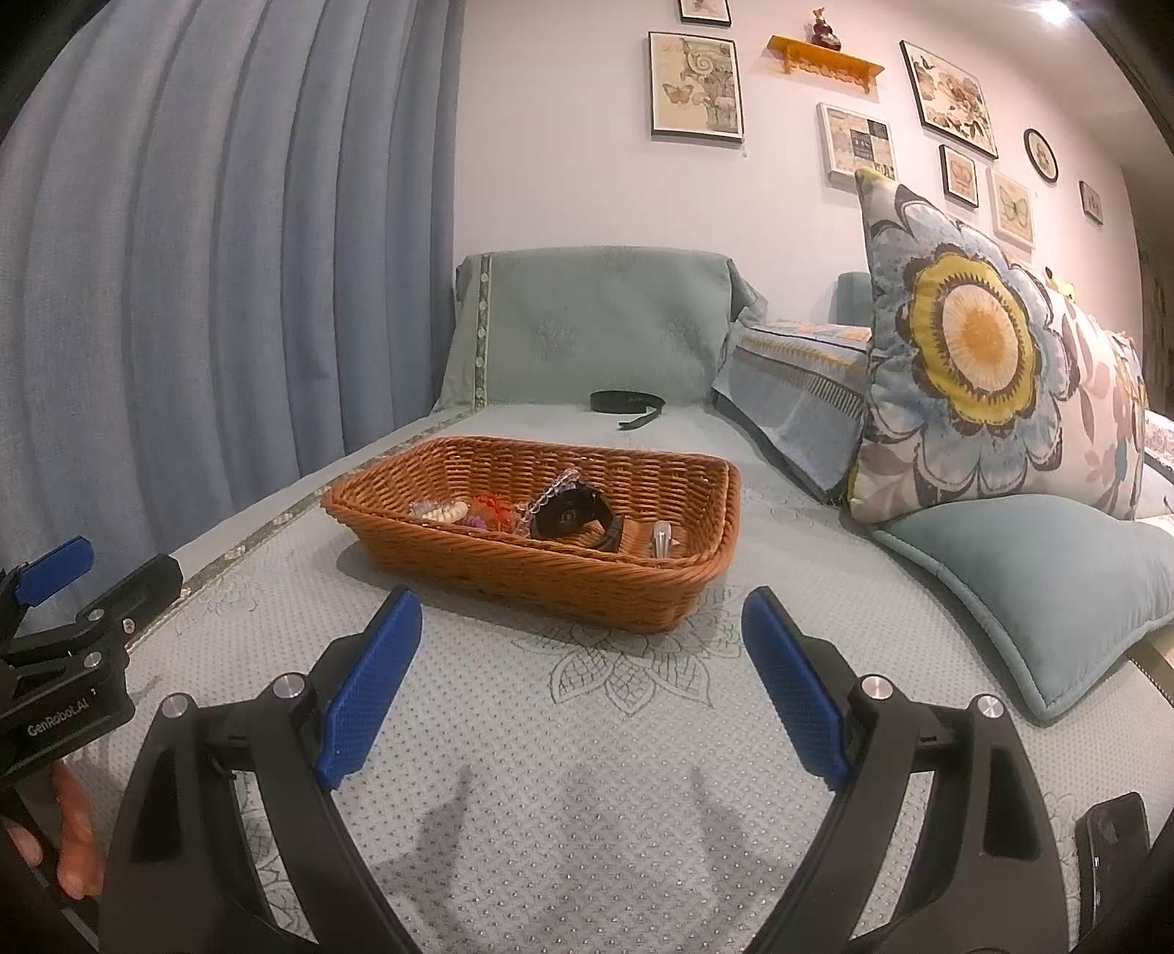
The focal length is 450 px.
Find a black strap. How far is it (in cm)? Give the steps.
Position in the image: (609, 402)
Opposite edges: (592, 410), (661, 410)
Span in pixels = 661 - 592 = 69 px
Actual span ~ 16.8 cm
Distance = focal length * actual span / span in pixels = 450 * 16.8 / 69 = 109.6 cm
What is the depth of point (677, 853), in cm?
12.3
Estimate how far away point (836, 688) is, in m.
0.068
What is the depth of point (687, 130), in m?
1.100
